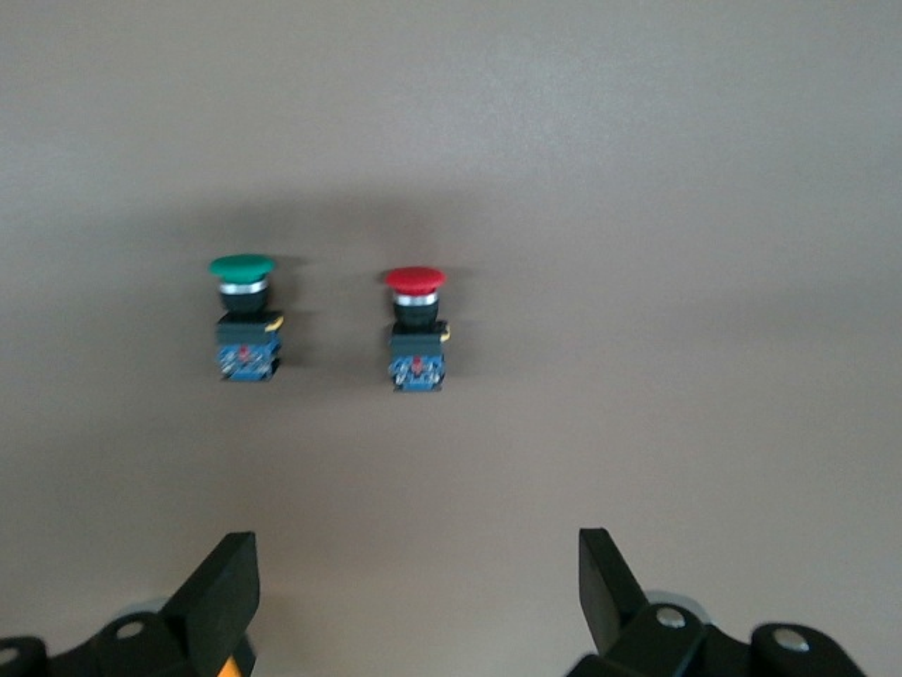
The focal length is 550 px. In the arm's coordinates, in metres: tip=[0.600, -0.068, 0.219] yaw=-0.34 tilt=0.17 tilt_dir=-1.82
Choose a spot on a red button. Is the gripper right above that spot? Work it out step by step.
Red button: at (417, 329)
Spot straight below the gripper: (428, 345)
Gap right in the image ≈ -0.007 m
Gap up in the image ≈ 0.009 m
Image right, in the arm's axes = (cos(yaw), sin(yaw)) = (cos(-0.34), sin(-0.34)) = (0.943, -0.333)
Image up, in the arm's axes = (-sin(yaw), cos(yaw)) = (0.333, 0.943)
Move = gap right × image right + gap up × image up = -0.007 × (0.943, -0.333) + 0.009 × (0.333, 0.943) = (-0.004, 0.011) m
Target = tip + move = (0.600, -0.068) + (-0.004, 0.011) = (0.596, -0.057) m
Distance to move = √((-0.004)² + 0.011²) = 0.012 m
Lined up (within 0.02 m)? 0.012 < 0.02, so yes
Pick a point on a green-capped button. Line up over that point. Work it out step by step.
Green-capped button: at (245, 318)
Spot straight below the gripper: (428, 345)
Gap right in the image ≈ -0.120 m
Gap up in the image ≈ 0.018 m
Image right, in the arm's axes = (cos(yaw), sin(yaw)) = (cos(-0.34), sin(-0.34)) = (0.943, -0.333)
Image up, in the arm's axes = (-sin(yaw), cos(yaw)) = (0.333, 0.943)
Move = gap right × image right + gap up × image up = -0.120 × (0.943, -0.333) + 0.018 × (0.333, 0.943) = (-0.107, 0.057) m
Target = tip + move = (0.600, -0.068) + (-0.107, 0.057) = (0.493, -0.011) m
Distance to move = √((-0.107)² + 0.057²) = 0.121 m
Already lined up (within 0.02 m)? 0.121 ≥ 0.02, so no
